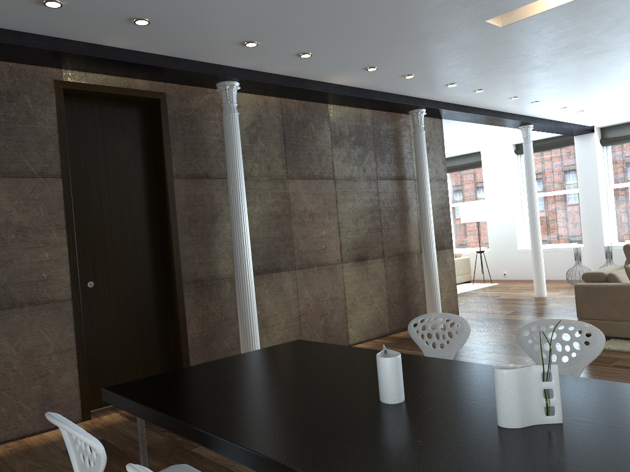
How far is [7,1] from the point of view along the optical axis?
345cm

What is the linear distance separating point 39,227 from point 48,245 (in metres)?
0.16

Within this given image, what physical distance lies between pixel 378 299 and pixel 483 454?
5.43 m

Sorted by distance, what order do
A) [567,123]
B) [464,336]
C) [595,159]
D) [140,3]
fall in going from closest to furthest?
1. [464,336]
2. [140,3]
3. [567,123]
4. [595,159]

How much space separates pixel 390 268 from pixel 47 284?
414 cm

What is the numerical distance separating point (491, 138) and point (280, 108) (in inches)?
248

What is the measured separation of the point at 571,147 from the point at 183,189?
29.8ft

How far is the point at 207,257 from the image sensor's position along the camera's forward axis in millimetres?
5295

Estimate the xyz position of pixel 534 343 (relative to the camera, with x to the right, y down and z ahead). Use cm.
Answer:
(110, 54, 272)

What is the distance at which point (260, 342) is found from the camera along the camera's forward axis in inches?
223

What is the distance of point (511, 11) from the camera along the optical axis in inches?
181

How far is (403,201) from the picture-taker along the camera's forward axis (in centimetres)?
732

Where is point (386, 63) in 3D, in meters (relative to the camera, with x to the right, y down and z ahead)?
(0.71, -1.71, 5.41)

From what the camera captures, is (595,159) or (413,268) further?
(595,159)

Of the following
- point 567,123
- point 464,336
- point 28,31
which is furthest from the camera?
point 567,123

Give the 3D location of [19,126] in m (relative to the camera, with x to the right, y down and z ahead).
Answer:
(-2.31, -0.86, 4.27)

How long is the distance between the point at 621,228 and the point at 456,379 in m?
10.1

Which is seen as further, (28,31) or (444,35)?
(444,35)

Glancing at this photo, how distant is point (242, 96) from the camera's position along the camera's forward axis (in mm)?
5679

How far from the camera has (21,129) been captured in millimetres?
4280

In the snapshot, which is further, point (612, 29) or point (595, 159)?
point (595, 159)

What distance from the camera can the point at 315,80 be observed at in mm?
5777

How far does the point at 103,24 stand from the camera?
3926 millimetres
